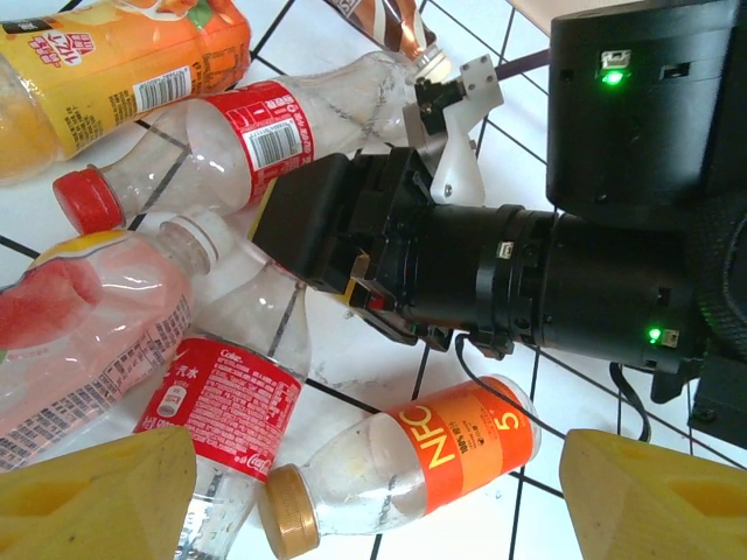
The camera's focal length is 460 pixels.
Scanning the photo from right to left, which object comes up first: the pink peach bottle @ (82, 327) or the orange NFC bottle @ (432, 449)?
the orange NFC bottle
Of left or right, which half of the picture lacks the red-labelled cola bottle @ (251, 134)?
right
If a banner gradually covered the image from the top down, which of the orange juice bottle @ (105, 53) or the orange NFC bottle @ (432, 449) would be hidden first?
the orange juice bottle
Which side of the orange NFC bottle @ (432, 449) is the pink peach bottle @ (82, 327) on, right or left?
left
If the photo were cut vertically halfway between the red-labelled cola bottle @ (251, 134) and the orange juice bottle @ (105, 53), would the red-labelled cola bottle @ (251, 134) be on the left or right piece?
right
